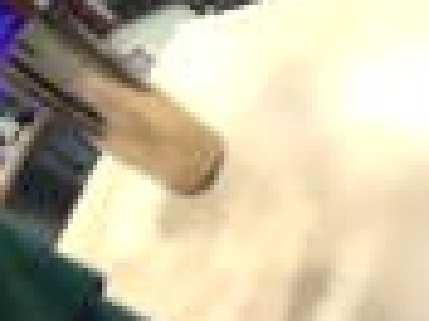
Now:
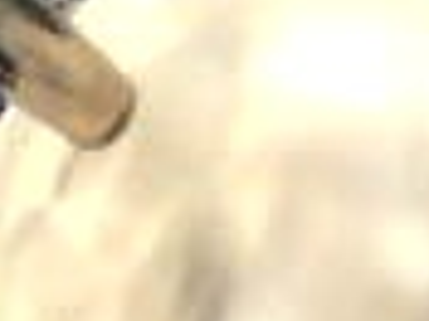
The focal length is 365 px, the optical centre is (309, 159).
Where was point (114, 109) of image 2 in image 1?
[206, 156]
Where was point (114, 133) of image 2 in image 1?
[208, 178]
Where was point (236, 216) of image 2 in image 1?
[331, 246]
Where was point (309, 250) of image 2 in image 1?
[400, 270]
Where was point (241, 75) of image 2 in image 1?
[318, 120]
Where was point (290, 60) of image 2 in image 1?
[361, 103]
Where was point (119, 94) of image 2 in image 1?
[207, 142]
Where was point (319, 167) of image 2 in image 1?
[400, 197]
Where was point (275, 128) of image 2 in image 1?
[356, 166]
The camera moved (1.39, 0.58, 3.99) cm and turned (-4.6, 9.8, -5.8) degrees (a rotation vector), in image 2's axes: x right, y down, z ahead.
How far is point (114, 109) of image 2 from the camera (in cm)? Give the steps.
Same point in image 1: (206, 156)
Lens distortion: too large to triangulate
Depth ≈ 35.1 cm
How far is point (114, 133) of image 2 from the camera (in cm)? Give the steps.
Same point in image 1: (208, 178)
Lens distortion: too large to triangulate
Depth ≈ 36.0 cm
